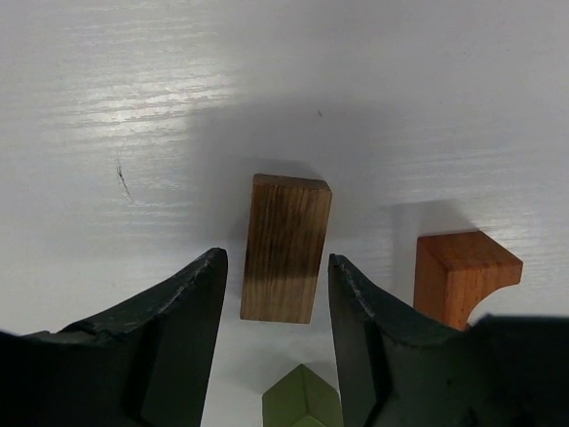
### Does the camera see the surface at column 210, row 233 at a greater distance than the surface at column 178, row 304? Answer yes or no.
Yes.

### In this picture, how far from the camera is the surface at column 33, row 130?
It's about 14.3 centimeters away.

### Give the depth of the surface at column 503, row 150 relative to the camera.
Roughly 15.6 centimeters.

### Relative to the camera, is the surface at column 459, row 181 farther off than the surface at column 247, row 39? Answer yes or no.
Yes.

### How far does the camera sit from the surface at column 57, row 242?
15.9 centimeters from the camera.

